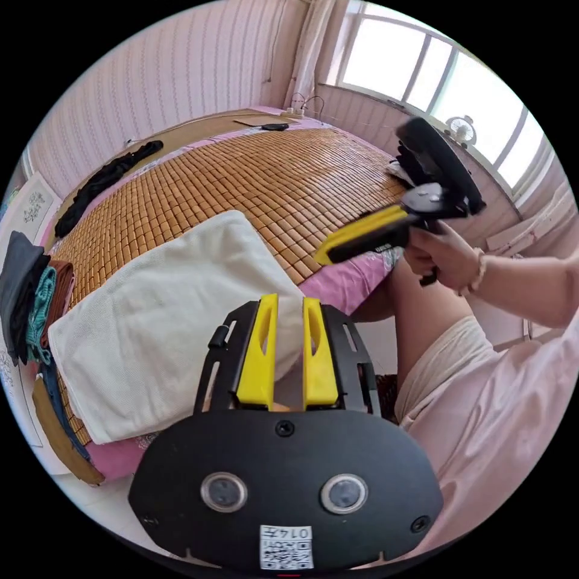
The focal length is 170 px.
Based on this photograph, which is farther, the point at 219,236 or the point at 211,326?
the point at 219,236

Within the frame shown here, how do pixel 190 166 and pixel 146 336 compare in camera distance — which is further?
pixel 190 166

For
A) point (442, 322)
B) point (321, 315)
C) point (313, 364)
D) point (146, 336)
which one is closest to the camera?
point (313, 364)

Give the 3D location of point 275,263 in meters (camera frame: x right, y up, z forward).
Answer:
(-0.028, 0.059, 0.311)

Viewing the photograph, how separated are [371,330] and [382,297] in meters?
0.51

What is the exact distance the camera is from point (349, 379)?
2.62 inches

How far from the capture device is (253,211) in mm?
410

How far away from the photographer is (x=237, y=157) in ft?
1.76

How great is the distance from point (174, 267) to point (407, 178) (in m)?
0.96

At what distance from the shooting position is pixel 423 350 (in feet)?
0.89

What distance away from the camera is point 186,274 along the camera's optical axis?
0.890 feet

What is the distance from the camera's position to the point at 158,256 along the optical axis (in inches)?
10.21

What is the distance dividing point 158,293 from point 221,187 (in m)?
0.40

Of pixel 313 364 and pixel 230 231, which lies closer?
pixel 313 364

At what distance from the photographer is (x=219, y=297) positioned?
0.852 feet

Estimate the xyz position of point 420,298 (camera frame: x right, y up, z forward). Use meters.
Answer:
(0.298, -0.006, 0.323)

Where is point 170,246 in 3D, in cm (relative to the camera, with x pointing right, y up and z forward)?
(-23.2, 9.4, 27.1)

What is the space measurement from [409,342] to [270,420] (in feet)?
1.27

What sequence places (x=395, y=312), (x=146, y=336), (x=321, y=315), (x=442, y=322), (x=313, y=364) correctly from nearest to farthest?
(x=313, y=364), (x=321, y=315), (x=146, y=336), (x=442, y=322), (x=395, y=312)

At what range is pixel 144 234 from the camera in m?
0.35

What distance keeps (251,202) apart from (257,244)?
7.67 inches

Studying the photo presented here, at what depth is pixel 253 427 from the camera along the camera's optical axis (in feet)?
0.15

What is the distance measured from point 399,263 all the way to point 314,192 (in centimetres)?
33.4
